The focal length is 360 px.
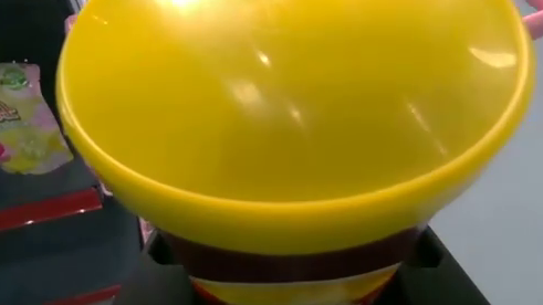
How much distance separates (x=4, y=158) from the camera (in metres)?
0.595

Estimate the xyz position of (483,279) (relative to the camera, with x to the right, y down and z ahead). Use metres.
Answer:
(0.682, 0.410, 1.189)

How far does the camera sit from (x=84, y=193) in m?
0.631

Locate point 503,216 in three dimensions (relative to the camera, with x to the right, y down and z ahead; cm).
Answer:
(83.7, 23.3, 135.1)

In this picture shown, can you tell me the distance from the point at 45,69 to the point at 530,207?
159.0 cm

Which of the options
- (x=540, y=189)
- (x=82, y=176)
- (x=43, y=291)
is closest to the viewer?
(x=82, y=176)

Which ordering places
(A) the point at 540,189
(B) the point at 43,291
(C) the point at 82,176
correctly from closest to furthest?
(C) the point at 82,176 < (B) the point at 43,291 < (A) the point at 540,189

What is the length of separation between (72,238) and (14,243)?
14.7cm

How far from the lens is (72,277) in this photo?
0.908 m

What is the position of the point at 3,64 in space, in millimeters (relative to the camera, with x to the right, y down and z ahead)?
(-395, -130, 520)

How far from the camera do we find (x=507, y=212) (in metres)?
1.363

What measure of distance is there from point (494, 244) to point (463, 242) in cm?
11.2

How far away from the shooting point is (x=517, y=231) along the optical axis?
1318mm

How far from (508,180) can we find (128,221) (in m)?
1.398

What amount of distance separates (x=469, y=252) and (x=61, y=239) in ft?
4.189

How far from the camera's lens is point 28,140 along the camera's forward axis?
22.92 inches

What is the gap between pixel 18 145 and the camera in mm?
582

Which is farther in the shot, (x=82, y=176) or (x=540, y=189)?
(x=540, y=189)

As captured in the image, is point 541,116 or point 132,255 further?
point 541,116

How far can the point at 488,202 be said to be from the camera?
138.0 cm

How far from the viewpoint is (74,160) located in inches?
25.77

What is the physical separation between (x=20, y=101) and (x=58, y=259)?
1.863ft
